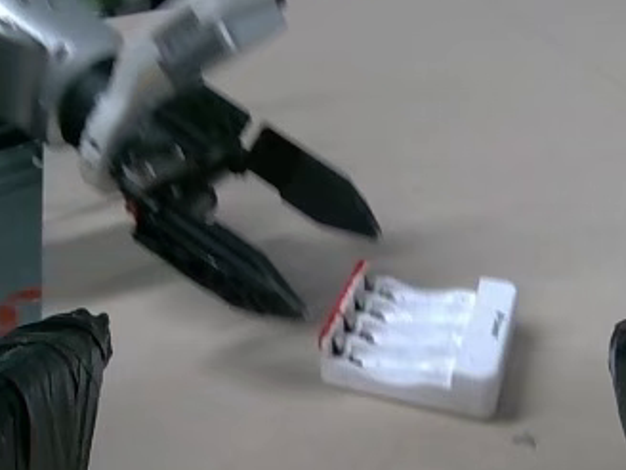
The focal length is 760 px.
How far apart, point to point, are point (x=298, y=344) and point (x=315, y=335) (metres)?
About 0.009 metres apart.
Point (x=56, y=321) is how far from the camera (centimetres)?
Somewhere near 9.6 centimetres.
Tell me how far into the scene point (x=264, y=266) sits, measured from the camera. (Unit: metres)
Looks like 0.305 metres.
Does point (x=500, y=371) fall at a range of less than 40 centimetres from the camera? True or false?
true
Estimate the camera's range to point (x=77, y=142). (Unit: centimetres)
That's 32.2 centimetres.
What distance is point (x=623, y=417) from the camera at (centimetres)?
It's roughly 10.2 centimetres from the lens.
